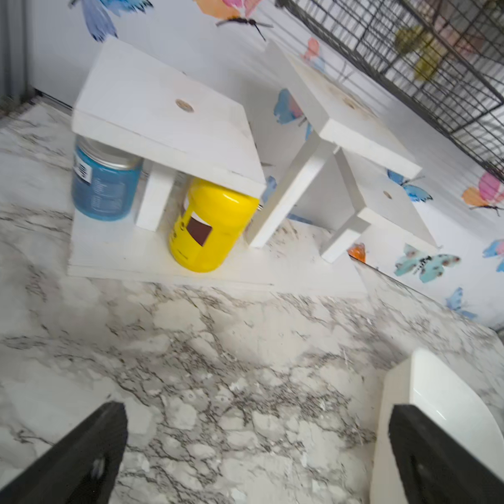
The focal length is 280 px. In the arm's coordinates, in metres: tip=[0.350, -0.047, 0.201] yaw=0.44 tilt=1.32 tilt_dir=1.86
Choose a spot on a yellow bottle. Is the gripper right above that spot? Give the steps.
Yellow bottle: pixel (218, 212)
Going straight down, the gripper lands at: (130, 502)
Offset right in the image ≈ -0.003 m
Offset up in the image ≈ 0.193 m
Image right, in the arm's axes = (cos(yaw), sin(yaw)) = (cos(0.44), sin(0.44)) = (0.905, 0.426)
Image up, in the arm's axes = (-sin(yaw), cos(yaw)) = (-0.426, 0.905)
Move = offset right * image right + offset up * image up = -0.003 * (0.905, 0.426) + 0.193 * (-0.426, 0.905) = (-0.085, 0.173) m
Target = tip + move = (0.350, -0.047) + (-0.085, 0.173) = (0.265, 0.126) m
Length of the move = sqrt((-0.085)^2 + 0.173^2) = 0.193 m
Lined up (within 0.02 m)? 0.193 >= 0.02, so no
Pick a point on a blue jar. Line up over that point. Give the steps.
Blue jar: pixel (106, 166)
Going straight down, the gripper lands at: (130, 502)
Offset right in the image ≈ -0.112 m
Offset up in the image ≈ 0.217 m
Image right, in the arm's axes = (cos(yaw), sin(yaw)) = (cos(0.44), sin(0.44)) = (0.905, 0.426)
Image up, in the arm's axes = (-sin(yaw), cos(yaw)) = (-0.426, 0.905)
Move = offset right * image right + offset up * image up = -0.112 * (0.905, 0.426) + 0.217 * (-0.426, 0.905) = (-0.194, 0.149) m
Target = tip + move = (0.350, -0.047) + (-0.194, 0.149) = (0.156, 0.102) m
Length of the move = sqrt((-0.194)^2 + 0.149^2) = 0.245 m
Already lined up (within 0.02 m)? 0.245 >= 0.02, so no
